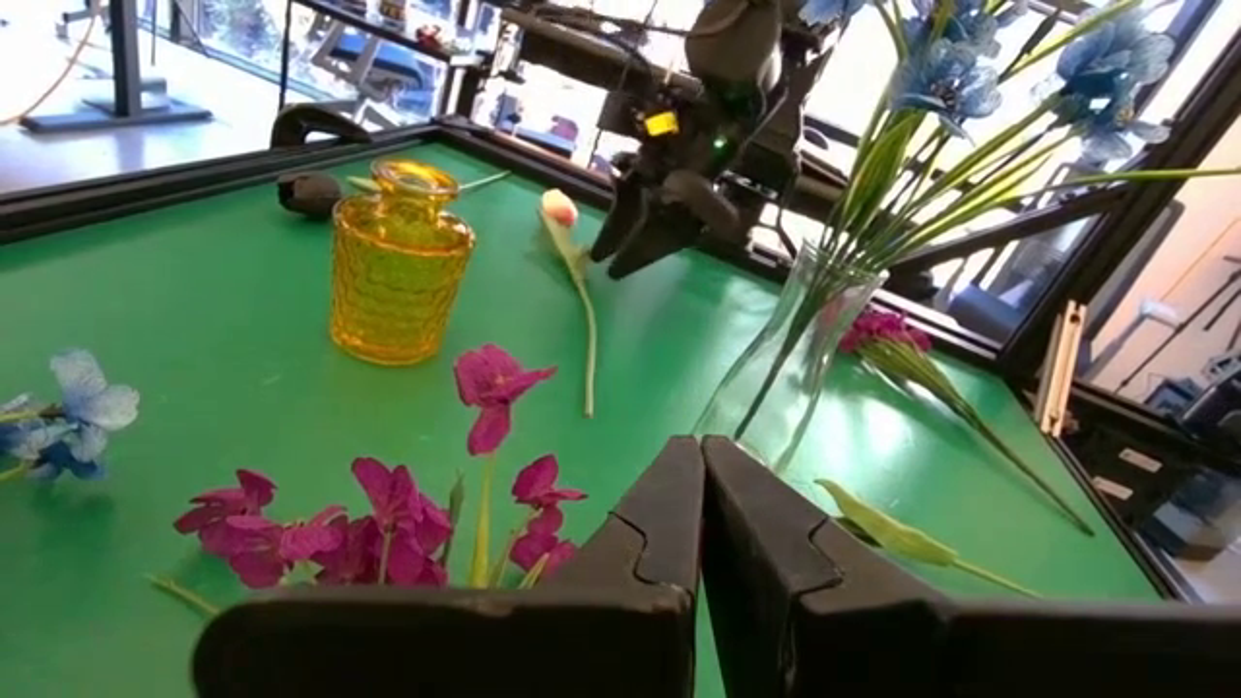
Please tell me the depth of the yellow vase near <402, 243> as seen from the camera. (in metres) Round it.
Its depth is about 0.32 m.
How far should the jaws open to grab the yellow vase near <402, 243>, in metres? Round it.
About 0.07 m across.
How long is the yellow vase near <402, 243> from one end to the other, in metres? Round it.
0.11 m or so.
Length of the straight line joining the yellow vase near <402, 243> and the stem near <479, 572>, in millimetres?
171 mm
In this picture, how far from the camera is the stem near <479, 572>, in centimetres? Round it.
Estimated at 25 cm.
